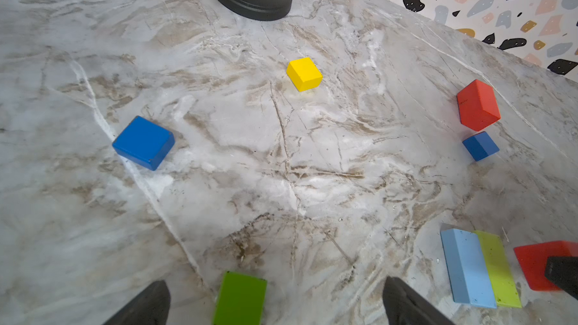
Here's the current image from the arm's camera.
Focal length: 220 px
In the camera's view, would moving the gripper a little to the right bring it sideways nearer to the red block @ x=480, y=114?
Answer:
Yes.
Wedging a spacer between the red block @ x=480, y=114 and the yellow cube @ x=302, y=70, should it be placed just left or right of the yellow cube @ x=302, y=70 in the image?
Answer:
Right.
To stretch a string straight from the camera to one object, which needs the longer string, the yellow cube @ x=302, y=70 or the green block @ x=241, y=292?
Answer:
The yellow cube.
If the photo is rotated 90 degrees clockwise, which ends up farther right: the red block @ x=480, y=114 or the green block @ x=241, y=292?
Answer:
The red block.
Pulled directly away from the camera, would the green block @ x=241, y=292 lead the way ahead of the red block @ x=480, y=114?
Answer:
No.
